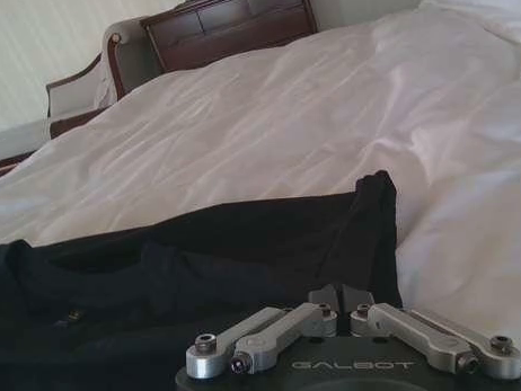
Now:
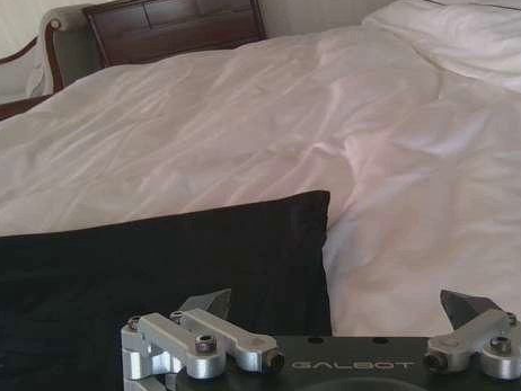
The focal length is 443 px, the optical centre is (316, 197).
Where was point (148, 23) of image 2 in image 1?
[202, 28]
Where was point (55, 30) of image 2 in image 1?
[116, 44]
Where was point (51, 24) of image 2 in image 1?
[112, 38]
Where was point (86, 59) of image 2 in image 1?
[146, 69]
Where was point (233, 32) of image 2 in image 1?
[285, 30]
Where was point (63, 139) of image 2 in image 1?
[115, 149]
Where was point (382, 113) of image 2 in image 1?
[454, 98]
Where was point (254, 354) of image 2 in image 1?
moved
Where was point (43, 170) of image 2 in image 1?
[93, 183]
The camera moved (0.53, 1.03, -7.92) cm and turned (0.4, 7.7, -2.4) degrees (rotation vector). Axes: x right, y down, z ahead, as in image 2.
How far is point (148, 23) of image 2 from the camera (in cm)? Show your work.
Same point in image 1: (202, 28)
Lens distortion: small
Without the rotation = (202, 28) rotated by (-0.4, -7.7, 2.4) degrees = (144, 18)
Parallax in y = 18 - 23 = -5 px, too small to triangulate
Estimated depth ≈ 300.6 cm
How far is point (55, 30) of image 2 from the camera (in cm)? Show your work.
Same point in image 1: (116, 44)
Lens distortion: small
Without the rotation = (116, 44) rotated by (-0.4, -7.7, 2.4) degrees = (47, 26)
Parallax in x = 47 - 55 = -8 px, too small to triangulate
Estimated depth ≈ 276.0 cm
